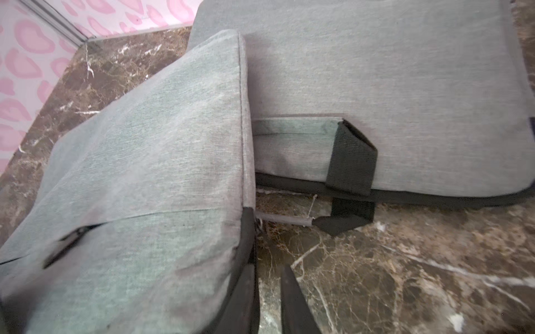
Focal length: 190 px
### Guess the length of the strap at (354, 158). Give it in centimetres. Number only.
5.4

